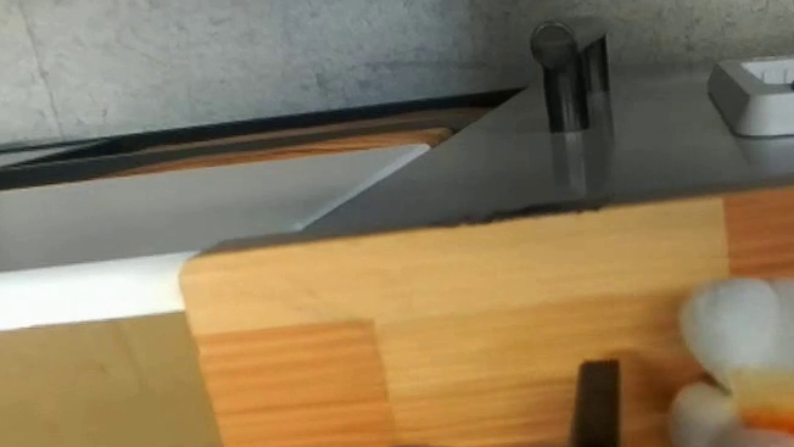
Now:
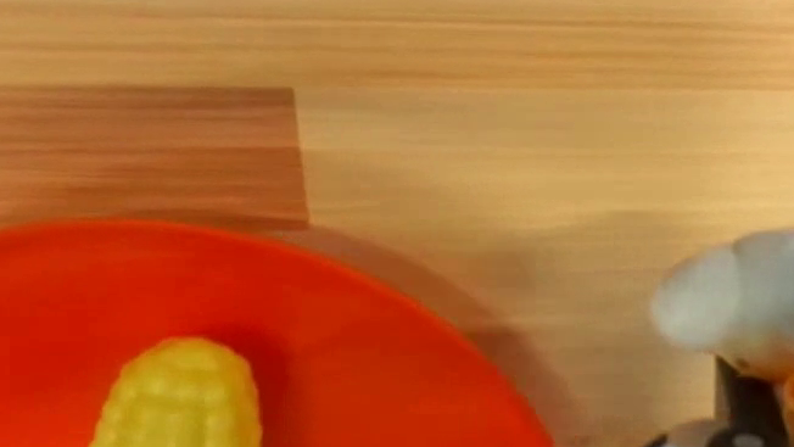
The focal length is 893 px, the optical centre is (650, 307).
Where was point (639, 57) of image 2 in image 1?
out of view
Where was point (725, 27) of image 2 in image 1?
out of view
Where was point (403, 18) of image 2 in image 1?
out of view
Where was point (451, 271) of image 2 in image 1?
out of view
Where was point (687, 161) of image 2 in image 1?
out of view
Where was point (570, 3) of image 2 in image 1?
out of view
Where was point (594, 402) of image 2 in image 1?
out of view
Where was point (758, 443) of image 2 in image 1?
on the gripper
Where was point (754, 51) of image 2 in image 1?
out of view
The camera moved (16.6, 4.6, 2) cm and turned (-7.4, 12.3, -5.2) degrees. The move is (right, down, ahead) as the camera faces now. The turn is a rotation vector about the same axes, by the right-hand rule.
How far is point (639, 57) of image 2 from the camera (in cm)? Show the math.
Match in image 1: out of view, so can't triangulate
Depth by eye ≈ 18.8 cm
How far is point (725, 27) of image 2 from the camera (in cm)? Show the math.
Match in image 1: out of view, so can't triangulate
Depth by eye ≈ 18.8 cm
